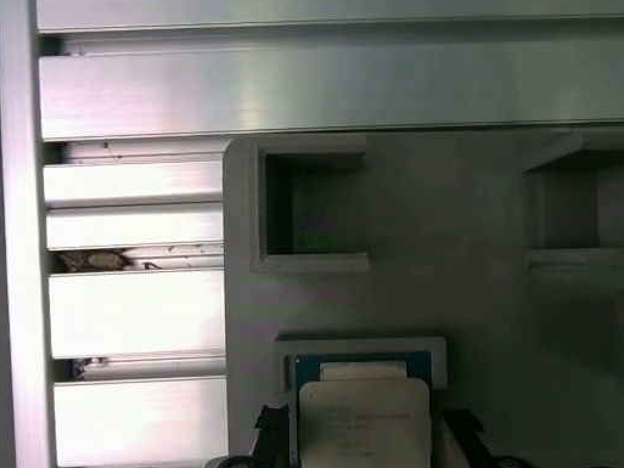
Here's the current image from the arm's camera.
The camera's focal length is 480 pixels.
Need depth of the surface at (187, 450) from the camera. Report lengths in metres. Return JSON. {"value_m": 0.177}
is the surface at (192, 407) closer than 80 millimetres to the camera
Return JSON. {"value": false}
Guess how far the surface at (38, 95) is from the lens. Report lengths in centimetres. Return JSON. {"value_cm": 18.1}
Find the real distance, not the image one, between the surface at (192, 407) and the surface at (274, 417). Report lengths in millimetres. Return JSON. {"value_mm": 52}
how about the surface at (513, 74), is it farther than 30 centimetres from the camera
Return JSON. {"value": false}
